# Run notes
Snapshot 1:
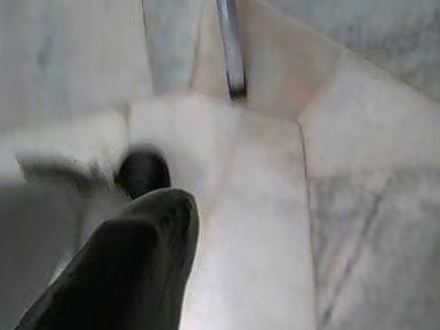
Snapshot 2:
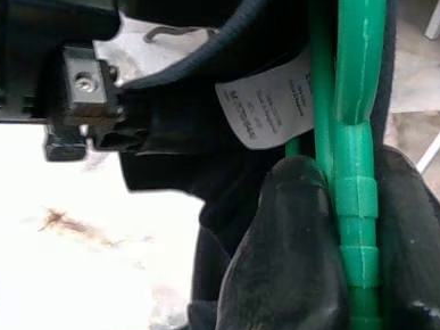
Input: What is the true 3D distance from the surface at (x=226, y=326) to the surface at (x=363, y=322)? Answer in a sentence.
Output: Measured point to point, the surface at (x=226, y=326) and the surface at (x=363, y=322) are 1.9 cm apart.
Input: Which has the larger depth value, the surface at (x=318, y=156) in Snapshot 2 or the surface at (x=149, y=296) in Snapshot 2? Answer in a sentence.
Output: When the surface at (x=318, y=156) in Snapshot 2 and the surface at (x=149, y=296) in Snapshot 2 are compared by camera distance, the farther is the surface at (x=149, y=296) in Snapshot 2.
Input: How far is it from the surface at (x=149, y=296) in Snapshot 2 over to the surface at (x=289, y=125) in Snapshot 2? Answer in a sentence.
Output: Measured in 3D, the distance from the surface at (x=149, y=296) in Snapshot 2 to the surface at (x=289, y=125) in Snapshot 2 is 87.0 cm.
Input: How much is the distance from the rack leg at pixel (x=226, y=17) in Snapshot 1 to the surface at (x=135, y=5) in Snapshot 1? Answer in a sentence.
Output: The rack leg at pixel (x=226, y=17) in Snapshot 1 and the surface at (x=135, y=5) in Snapshot 1 sit about 17.7 cm from each other.
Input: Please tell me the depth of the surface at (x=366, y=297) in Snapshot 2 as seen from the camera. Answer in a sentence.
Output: The surface at (x=366, y=297) in Snapshot 2 has a depth from the camera of 6.2 cm.
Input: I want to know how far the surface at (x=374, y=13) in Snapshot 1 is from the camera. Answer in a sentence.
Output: The distance from the camera to the surface at (x=374, y=13) in Snapshot 1 comes out to 60.9 cm.
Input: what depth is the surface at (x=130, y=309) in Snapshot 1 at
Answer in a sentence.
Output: The camera is separated from the surface at (x=130, y=309) in Snapshot 1 by 6.2 cm.
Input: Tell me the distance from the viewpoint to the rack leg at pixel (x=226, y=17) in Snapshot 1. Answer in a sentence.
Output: The range from the camera to the rack leg at pixel (x=226, y=17) in Snapshot 1 is 49.7 cm.
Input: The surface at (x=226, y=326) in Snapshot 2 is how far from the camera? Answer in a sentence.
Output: Looking through the camera, the surface at (x=226, y=326) in Snapshot 2 is about 6.0 cm away.
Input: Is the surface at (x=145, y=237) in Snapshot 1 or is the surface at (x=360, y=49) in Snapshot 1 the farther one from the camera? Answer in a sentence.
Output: Between the surface at (x=145, y=237) in Snapshot 1 and the surface at (x=360, y=49) in Snapshot 1, the one lying at greater depth is the surface at (x=360, y=49) in Snapshot 1.
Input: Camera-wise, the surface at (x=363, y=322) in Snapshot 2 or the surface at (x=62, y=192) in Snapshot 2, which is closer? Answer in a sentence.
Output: Between the surface at (x=62, y=192) in Snapshot 2 and the surface at (x=363, y=322) in Snapshot 2, the nearer to the camera turns out to be the surface at (x=363, y=322) in Snapshot 2.
